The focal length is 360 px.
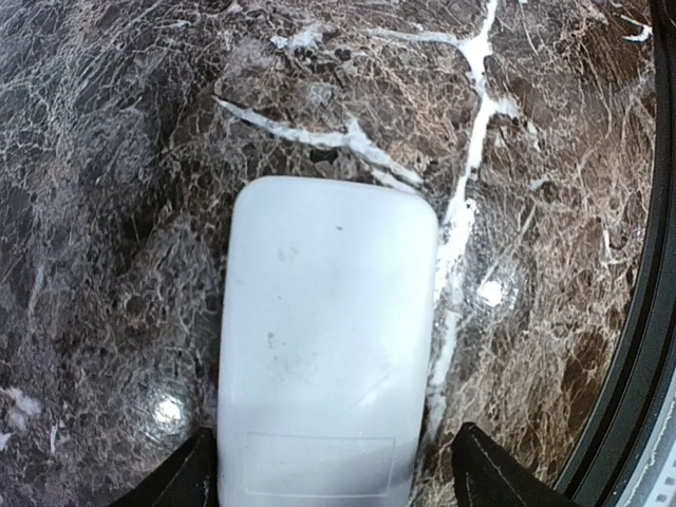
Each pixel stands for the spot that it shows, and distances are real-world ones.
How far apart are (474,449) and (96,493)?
0.12 m

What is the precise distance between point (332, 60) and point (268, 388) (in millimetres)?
104

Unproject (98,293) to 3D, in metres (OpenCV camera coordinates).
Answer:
(-0.071, 0.012, 0.096)

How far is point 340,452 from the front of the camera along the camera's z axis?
83 millimetres

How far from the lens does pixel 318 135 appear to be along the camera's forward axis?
0.356ft

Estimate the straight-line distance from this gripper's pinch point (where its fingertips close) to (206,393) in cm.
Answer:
4.1

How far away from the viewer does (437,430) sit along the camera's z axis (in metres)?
0.10

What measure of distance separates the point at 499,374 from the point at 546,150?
0.281 ft

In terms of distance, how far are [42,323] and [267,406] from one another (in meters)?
0.08

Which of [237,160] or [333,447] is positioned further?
[237,160]

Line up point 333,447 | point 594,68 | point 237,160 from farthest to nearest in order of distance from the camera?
point 594,68, point 237,160, point 333,447

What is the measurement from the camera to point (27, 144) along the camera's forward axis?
0.10 metres

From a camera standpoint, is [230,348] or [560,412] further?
[560,412]

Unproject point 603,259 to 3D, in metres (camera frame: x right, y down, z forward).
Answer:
(0.111, 0.002, 0.118)

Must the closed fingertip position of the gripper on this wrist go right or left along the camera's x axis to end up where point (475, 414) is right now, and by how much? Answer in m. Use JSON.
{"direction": "right", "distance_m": 0.046}

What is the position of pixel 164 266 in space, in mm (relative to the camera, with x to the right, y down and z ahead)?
(-48, 4, 99)

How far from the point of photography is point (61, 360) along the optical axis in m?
0.09

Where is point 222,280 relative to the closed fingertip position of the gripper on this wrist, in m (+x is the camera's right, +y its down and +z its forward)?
(-0.033, -0.047, 0.008)

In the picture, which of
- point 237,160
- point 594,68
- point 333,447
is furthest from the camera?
point 594,68

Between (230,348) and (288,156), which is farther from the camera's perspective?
(288,156)

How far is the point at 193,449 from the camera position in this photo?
0.08 meters

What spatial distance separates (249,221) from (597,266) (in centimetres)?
13.0

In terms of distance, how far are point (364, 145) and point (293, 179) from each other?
3.4 cm

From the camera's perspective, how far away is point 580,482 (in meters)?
0.11

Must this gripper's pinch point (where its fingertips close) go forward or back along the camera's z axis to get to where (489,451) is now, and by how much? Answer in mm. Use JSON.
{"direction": "back", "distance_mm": 19}

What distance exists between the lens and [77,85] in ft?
0.33

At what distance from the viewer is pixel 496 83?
119 millimetres
